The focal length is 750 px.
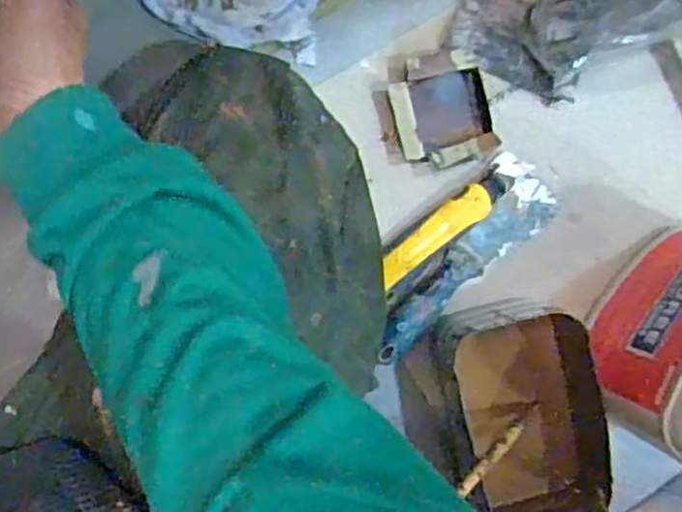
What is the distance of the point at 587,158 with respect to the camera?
2.123ft

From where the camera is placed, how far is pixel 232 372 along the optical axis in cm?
31.9

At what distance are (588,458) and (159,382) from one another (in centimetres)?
41.5

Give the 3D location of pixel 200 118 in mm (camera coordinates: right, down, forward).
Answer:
(-91, -89, 478)

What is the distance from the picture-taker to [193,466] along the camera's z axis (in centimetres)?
30.4

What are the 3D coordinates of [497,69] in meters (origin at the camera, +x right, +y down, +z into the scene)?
(0.130, -0.155, 0.627)

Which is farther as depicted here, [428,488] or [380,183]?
[380,183]

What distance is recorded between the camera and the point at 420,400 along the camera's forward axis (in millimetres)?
638

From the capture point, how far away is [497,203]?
0.629 m

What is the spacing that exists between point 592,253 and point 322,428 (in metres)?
0.417

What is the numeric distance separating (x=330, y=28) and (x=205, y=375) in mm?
390

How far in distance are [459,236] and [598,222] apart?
12.7 cm

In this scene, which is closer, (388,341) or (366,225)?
(366,225)

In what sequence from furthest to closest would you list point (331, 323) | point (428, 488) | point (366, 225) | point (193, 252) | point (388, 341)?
1. point (388, 341)
2. point (366, 225)
3. point (331, 323)
4. point (193, 252)
5. point (428, 488)

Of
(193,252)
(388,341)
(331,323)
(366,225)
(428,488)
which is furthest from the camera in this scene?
(388,341)

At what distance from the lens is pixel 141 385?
322mm

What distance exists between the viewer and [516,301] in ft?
2.124

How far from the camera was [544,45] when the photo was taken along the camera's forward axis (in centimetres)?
61.1

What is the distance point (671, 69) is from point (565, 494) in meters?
0.364

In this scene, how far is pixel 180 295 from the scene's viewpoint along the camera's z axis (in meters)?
0.332

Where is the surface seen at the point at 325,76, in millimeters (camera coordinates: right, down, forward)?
(-13, -148, 616)

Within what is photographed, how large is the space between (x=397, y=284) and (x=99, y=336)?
1.052 feet

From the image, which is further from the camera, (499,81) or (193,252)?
(499,81)
